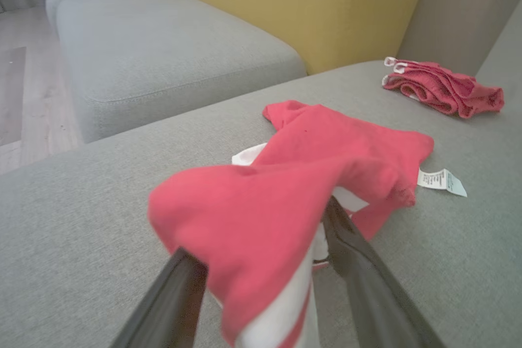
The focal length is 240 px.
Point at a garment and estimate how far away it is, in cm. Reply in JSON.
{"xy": [450, 91], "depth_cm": 35.7}
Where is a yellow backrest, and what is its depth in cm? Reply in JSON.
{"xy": [343, 28], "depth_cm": 60.9}
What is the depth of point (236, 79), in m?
0.562
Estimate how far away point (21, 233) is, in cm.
20.2
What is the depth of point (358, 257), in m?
0.072
